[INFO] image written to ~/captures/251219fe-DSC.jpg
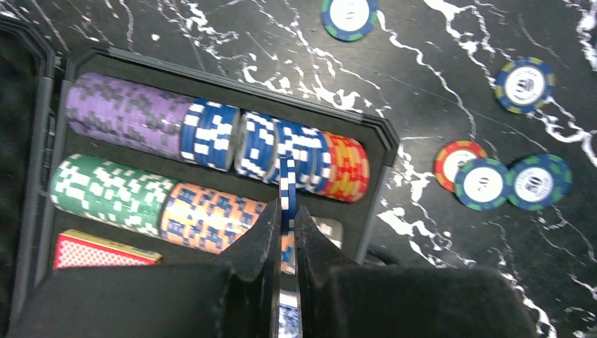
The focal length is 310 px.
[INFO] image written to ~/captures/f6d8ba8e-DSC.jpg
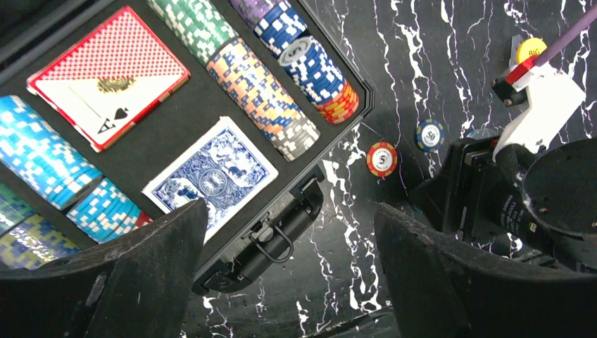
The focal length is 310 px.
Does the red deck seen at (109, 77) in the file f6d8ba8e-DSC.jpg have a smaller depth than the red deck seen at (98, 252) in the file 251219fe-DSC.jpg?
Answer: no
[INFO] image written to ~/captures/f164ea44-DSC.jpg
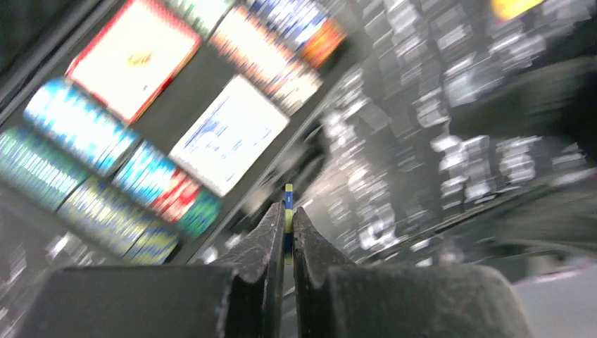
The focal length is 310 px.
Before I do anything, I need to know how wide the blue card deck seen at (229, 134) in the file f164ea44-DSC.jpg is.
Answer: approximately 6.8 centimeters
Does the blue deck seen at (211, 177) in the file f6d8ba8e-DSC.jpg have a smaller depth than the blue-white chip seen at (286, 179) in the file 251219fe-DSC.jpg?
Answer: no
